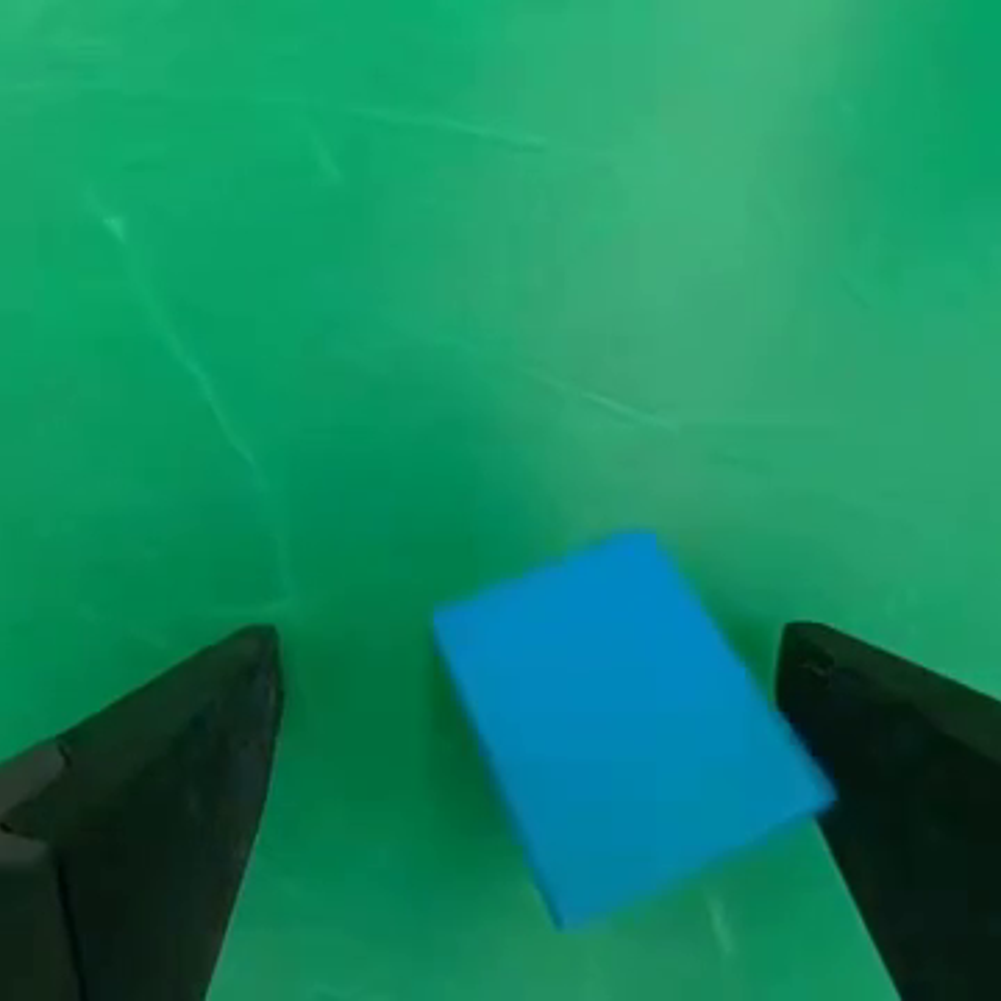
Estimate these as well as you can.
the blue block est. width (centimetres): 2.9
